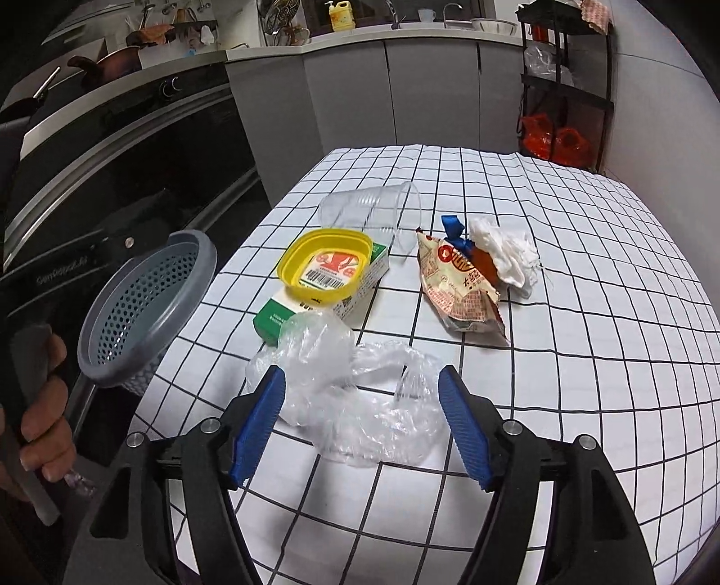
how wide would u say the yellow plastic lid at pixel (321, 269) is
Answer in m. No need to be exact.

0.07

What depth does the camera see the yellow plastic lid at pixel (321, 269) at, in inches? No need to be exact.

9

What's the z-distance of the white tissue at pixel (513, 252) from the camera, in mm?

193

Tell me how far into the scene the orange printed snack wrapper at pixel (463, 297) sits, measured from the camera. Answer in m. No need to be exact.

0.19

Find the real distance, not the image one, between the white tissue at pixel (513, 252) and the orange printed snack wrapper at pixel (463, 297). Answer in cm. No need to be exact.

6

